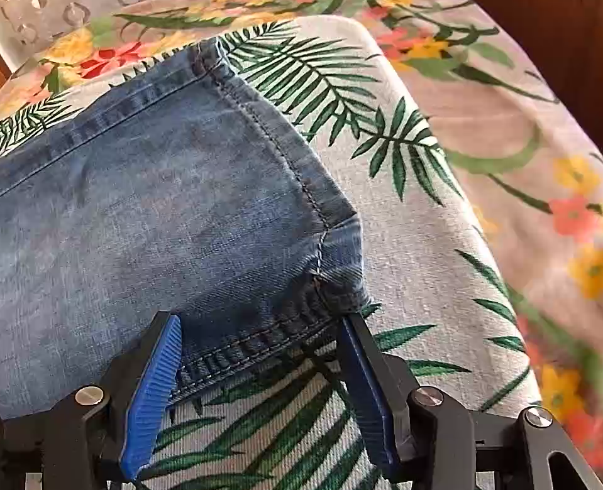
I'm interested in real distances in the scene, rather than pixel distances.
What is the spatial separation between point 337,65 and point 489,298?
0.460 ft

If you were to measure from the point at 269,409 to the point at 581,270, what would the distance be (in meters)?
0.360

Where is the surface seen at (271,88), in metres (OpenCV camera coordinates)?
(-0.015, -0.081, 0.190)

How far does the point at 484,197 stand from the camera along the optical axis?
0.396 metres

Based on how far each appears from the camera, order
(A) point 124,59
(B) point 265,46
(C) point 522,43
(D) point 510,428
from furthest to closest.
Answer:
(C) point 522,43, (A) point 124,59, (B) point 265,46, (D) point 510,428

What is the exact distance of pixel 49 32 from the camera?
1497 mm

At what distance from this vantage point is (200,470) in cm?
11.2

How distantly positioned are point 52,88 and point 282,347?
1.000m

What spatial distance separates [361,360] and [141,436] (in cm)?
5.5

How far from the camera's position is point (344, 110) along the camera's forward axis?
175 millimetres

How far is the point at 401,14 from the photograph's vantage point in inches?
28.23

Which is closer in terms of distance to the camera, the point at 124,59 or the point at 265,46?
the point at 265,46

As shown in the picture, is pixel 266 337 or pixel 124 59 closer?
pixel 266 337

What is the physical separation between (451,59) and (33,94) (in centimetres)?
98.0

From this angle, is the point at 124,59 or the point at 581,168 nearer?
the point at 581,168

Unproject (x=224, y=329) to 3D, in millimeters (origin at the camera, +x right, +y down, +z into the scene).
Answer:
(-26, 30, 131)

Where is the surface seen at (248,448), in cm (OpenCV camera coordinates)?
(-1.6, 6.8, 11.5)

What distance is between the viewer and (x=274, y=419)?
120mm

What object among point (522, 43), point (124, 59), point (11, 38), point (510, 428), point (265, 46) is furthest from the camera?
point (11, 38)

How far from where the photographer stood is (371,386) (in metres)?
0.084

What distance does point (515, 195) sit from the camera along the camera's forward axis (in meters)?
0.391

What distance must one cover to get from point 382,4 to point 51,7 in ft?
5.592

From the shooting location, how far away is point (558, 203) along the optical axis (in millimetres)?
372
